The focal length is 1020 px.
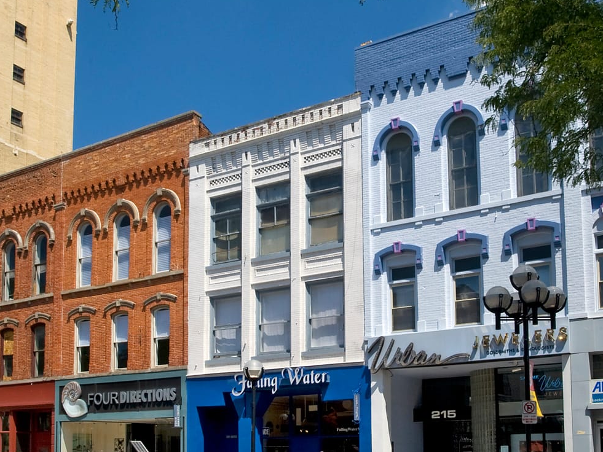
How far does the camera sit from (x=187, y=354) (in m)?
30.8

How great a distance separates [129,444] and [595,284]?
55.0ft

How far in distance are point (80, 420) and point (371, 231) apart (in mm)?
12761

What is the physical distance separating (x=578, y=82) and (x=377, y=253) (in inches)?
550

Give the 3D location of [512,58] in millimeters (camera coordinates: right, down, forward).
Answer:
(3273, -2601, 15644)

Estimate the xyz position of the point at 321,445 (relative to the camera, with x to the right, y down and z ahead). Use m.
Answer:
(0.56, 5.99, 27.93)

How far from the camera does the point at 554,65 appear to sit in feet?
43.7

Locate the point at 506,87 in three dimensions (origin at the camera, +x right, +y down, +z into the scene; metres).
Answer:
(3.25, -2.20, 16.08)

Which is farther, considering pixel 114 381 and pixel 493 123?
pixel 114 381

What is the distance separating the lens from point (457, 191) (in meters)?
26.0

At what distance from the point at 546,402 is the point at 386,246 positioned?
18.9ft

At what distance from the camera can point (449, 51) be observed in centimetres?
2636

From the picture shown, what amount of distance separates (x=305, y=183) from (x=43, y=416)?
1379 centimetres

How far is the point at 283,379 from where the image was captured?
28.2m

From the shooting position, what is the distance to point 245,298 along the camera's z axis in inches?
1163

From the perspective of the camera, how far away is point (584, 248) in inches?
910

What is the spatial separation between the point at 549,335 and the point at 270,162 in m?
10.6

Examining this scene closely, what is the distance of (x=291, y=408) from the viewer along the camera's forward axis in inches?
1129

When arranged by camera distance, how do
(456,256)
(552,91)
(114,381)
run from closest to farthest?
(552,91)
(456,256)
(114,381)

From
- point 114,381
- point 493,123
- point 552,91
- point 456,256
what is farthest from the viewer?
point 114,381

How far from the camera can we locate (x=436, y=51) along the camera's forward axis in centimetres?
2663

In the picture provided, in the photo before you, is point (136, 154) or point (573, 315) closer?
point (573, 315)
